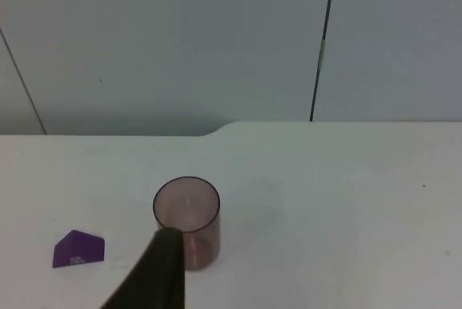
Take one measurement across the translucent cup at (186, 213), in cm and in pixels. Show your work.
Real span ~ 10.4 cm
Edge pixels: (186, 176), (186, 269)
Span in pixels = 269 - 176 = 93 px
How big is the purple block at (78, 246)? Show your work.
Real span ~ 5.7 cm
Edge pixels: (55, 250), (104, 243)
Span in pixels = sqrt((104 - 55)**2 + (250 - 243)**2) = 49 px
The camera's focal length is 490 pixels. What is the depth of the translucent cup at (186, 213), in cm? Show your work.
Distance from the camera = focal length * real span / span in pixels = 490 * 10.4 / 93 = 54.8 cm
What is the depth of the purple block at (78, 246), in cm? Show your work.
Distance from the camera = focal length * real span / span in pixels = 490 * 5.7 / 49 = 57.0 cm
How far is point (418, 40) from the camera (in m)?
0.59
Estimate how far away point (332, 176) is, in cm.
63.7
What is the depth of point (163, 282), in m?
0.09
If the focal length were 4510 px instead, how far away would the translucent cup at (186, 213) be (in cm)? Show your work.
Distance from the camera = focal length * real span / span in pixels = 4510 * 10.4 / 93 = 504.3 cm
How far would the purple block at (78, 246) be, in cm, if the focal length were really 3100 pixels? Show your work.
Distance from the camera = focal length * real span / span in pixels = 3100 * 5.7 / 49 = 360.6 cm
